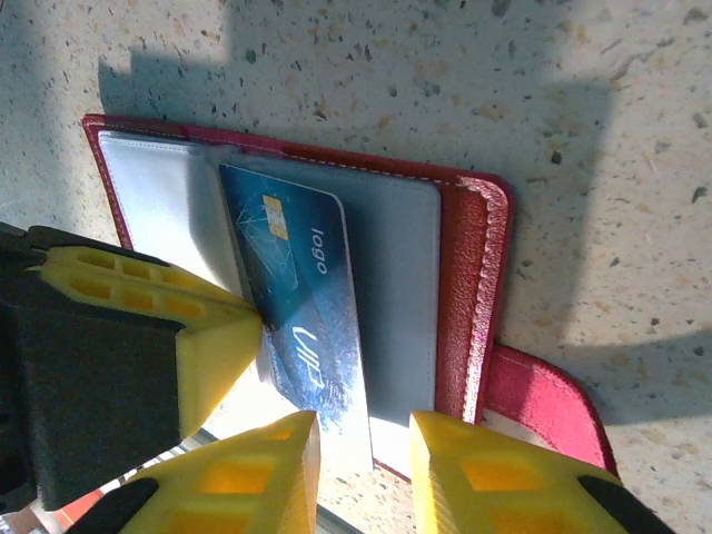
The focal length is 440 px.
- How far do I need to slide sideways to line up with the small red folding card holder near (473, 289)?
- Right 0.023 m
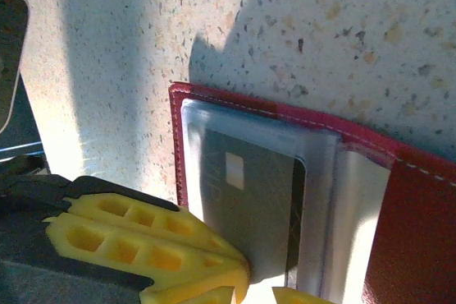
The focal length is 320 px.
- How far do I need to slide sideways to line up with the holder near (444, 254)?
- Right 0.039 m
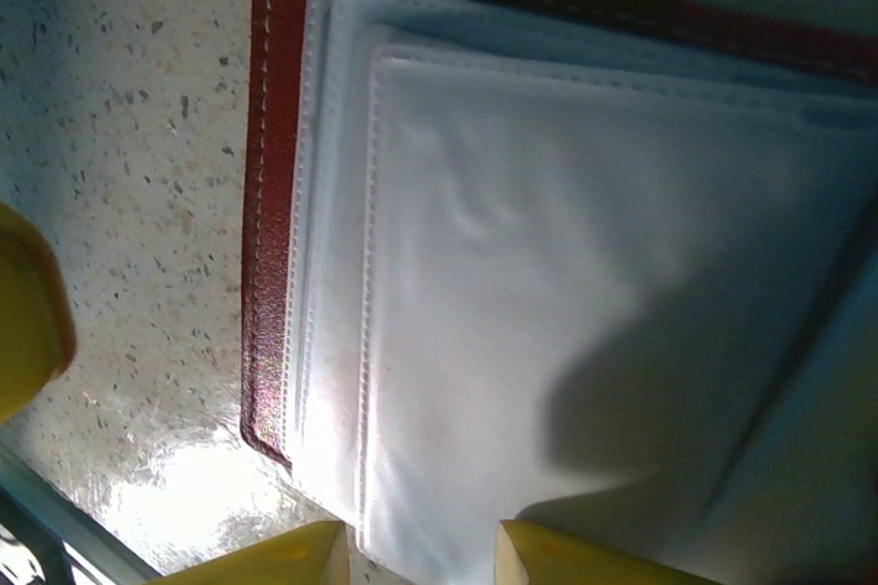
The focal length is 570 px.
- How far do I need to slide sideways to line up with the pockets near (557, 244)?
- Right 0.017 m
